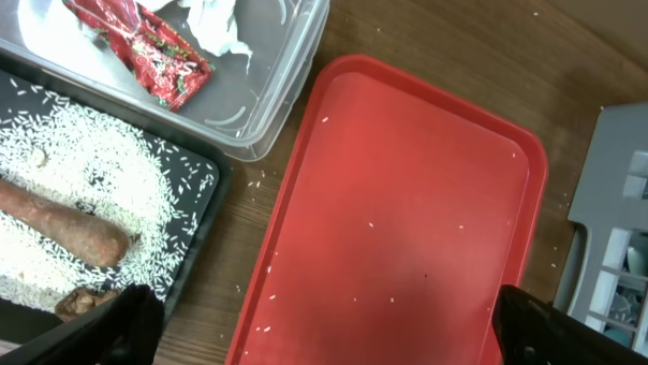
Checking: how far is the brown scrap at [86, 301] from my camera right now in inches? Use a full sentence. From the viewpoint of this photo, the brown scrap at [86, 301] is 11.2 inches away.
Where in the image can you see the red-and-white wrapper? [145, 40]
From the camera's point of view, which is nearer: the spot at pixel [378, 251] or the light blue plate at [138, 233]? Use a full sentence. This photo doesn't show any light blue plate.
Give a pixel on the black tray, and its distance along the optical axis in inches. [188, 222], 12.3 inches
